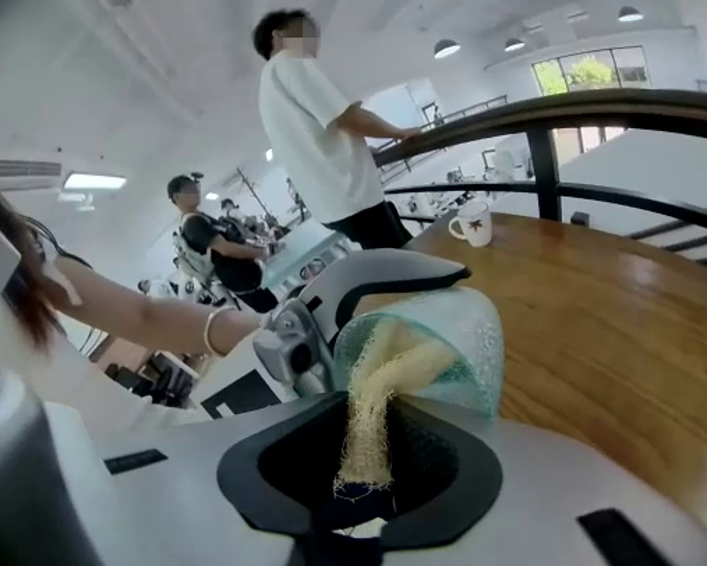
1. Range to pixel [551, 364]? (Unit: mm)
210 mm.
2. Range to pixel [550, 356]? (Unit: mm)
218 mm.
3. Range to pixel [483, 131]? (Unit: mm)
455 mm.
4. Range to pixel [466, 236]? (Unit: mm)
483 mm.
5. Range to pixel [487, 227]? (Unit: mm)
439 mm.
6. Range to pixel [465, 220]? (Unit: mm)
449 mm.
